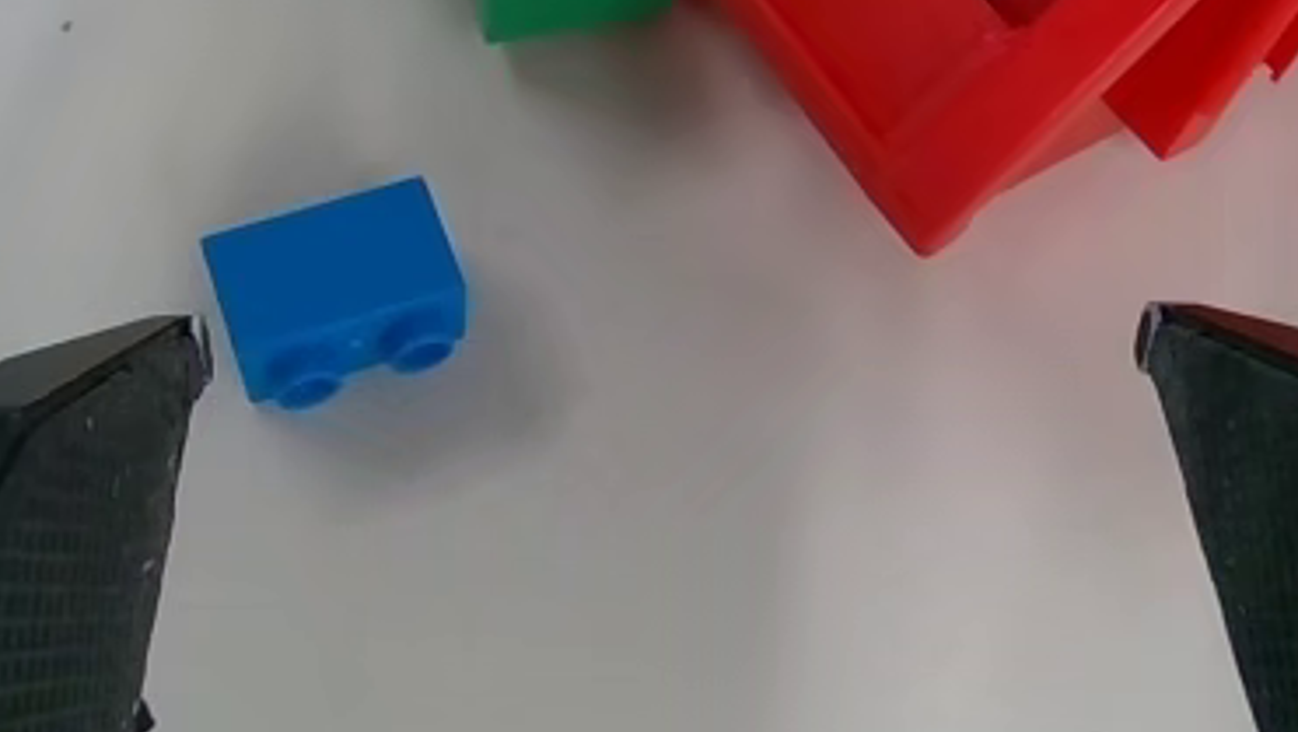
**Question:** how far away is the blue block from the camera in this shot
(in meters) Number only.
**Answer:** 0.176

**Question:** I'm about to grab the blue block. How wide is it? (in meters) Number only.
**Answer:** 0.030

